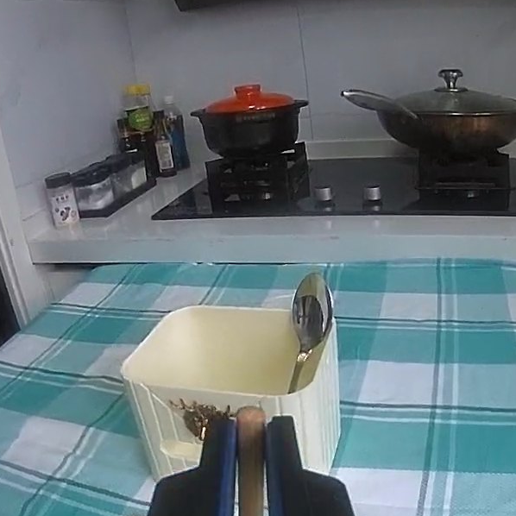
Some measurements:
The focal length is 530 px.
Input: Give me the depth of the wok located at x=450, y=122. [m]
Output: 0.832
Input: So how far away from us is the cream plastic holder located at x=205, y=360 in this picture in m?
Output: 0.507
Input: How distant is the cream plastic holder located at x=205, y=360 from the teal-and-white checked cloth located at x=503, y=430 in m?
Output: 0.295
Input: What's the actual width across the red-lidded pot located at x=254, y=122 in m?
Output: 0.200
Input: What's the depth to the teal-and-white checked cloth located at x=503, y=430 in m?
Output: 0.448
